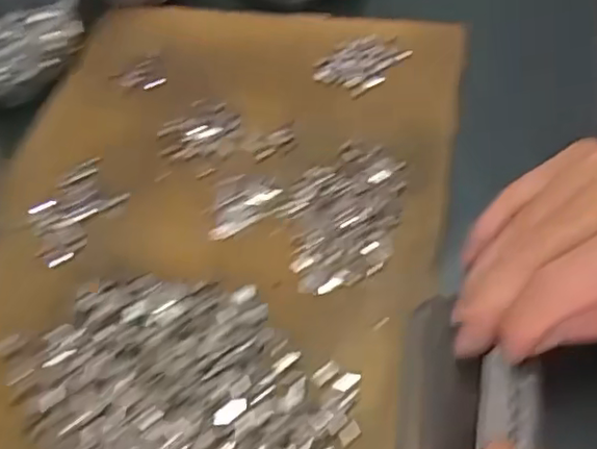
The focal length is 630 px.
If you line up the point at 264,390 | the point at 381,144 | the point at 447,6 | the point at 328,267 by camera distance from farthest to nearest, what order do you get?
the point at 447,6 > the point at 381,144 > the point at 328,267 > the point at 264,390

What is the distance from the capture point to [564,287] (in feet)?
0.80

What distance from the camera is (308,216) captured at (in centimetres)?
34.6

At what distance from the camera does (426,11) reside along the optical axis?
0.52 metres

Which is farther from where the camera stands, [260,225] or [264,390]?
[260,225]

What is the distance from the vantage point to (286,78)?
40.8cm

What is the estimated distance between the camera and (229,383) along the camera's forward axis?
29.8 centimetres

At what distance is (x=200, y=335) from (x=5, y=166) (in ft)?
0.60

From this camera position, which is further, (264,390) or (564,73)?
(564,73)

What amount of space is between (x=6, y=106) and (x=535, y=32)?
40.6 centimetres

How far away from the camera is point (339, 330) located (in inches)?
12.32

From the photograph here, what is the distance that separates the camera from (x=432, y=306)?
0.31 metres

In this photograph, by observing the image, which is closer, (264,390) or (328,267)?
(264,390)

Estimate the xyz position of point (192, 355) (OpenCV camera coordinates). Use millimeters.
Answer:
(-49, 60, 306)

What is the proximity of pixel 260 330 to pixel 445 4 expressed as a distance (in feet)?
1.09

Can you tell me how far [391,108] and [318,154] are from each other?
0.06 meters

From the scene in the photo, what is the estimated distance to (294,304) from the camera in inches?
12.63

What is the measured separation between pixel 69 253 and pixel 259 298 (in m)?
0.11

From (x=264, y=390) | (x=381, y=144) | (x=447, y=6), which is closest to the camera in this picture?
(x=264, y=390)

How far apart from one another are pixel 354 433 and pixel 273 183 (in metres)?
0.14

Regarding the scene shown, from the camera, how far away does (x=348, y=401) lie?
0.955ft

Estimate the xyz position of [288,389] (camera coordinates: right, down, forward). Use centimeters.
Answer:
(-0.4, 7.3, 29.8)

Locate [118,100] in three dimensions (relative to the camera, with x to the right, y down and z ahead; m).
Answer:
(-0.117, -0.082, 0.412)
